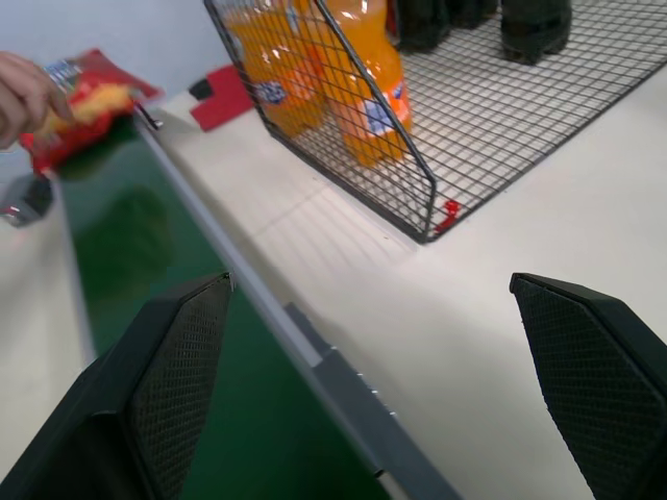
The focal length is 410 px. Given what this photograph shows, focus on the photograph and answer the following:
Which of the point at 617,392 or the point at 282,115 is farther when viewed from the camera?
the point at 282,115

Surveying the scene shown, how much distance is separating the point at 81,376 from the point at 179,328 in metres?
0.02

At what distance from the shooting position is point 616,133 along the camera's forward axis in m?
0.28

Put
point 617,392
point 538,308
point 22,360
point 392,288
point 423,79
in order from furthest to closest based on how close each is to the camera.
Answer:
1. point 423,79
2. point 22,360
3. point 392,288
4. point 538,308
5. point 617,392

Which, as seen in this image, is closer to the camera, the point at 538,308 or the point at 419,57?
the point at 538,308

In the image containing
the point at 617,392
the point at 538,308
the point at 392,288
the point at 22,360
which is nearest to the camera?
the point at 617,392

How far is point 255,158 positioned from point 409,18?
0.22 metres

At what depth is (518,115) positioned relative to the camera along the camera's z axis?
0.33m

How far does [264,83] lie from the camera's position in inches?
13.62

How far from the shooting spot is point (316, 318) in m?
0.26

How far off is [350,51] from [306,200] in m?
0.15

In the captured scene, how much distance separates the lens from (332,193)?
1.111ft

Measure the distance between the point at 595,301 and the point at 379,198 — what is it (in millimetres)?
243

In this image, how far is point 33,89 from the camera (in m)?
0.31

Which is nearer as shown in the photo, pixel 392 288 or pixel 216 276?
pixel 216 276

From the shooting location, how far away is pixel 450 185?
298mm

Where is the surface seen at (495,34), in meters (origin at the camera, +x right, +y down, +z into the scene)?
(0.170, -0.228, 0.427)

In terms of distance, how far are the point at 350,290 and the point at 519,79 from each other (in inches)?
9.95

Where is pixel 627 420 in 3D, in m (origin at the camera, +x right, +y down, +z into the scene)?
(0.046, 0.027, 0.063)

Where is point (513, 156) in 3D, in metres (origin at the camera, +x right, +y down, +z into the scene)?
(0.130, -0.069, 0.296)

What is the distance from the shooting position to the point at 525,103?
333mm

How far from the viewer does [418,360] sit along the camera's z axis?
21.7cm

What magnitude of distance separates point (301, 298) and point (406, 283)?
0.07 metres
